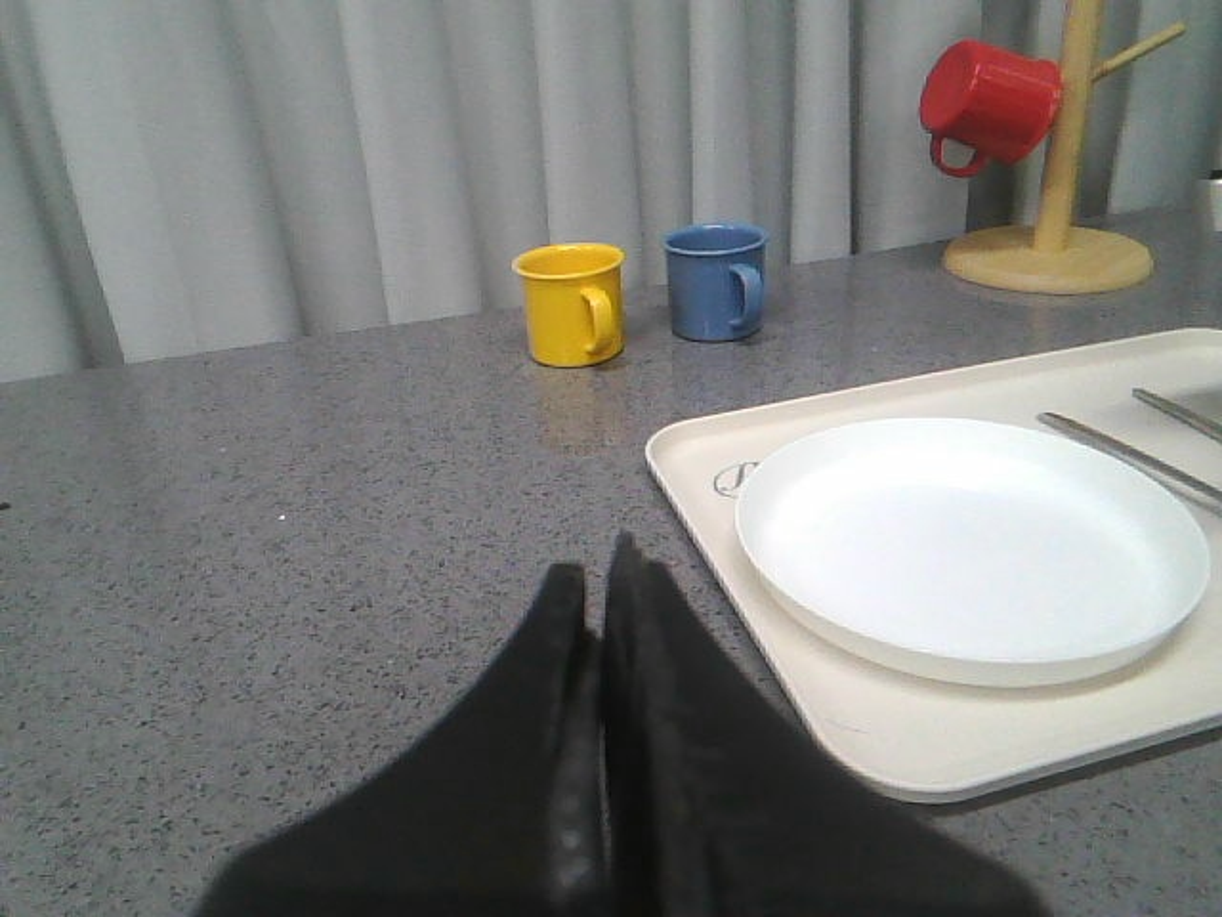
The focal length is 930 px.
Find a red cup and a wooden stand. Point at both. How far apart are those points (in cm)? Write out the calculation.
Red cup: pixel (990, 96), depth ≈ 65.0 cm
Wooden stand: pixel (1054, 256), depth ≈ 73.2 cm
Offset across the image ≈ 12.8 cm
Depth offset = 73.2 − 65.0 = 8.2 cm
Distance = √(offset across the image² + depth offset²) = √(12.8² + 8.2²) = 15.2 cm
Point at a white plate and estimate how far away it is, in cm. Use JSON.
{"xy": [974, 553], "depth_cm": 40.5}
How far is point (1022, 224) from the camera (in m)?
0.86
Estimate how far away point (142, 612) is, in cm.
42.2
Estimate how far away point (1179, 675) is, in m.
0.33
